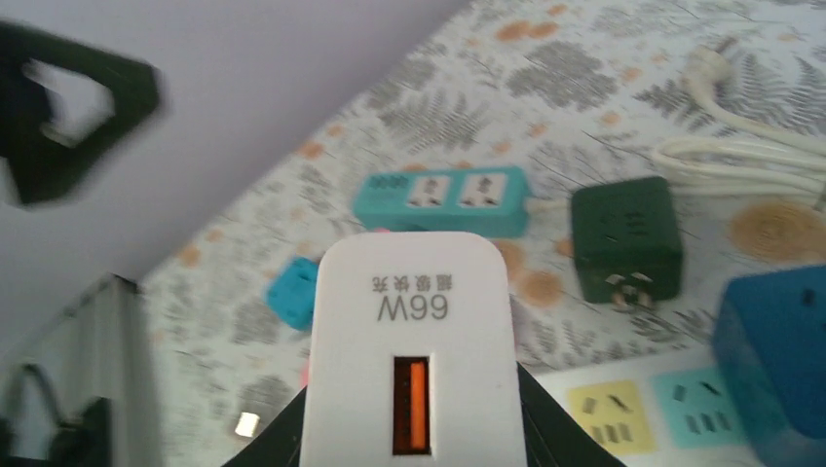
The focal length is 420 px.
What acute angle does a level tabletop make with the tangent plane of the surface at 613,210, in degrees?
1

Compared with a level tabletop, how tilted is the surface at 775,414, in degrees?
88

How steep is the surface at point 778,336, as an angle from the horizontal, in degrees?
1

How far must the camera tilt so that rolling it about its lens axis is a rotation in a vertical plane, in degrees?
45

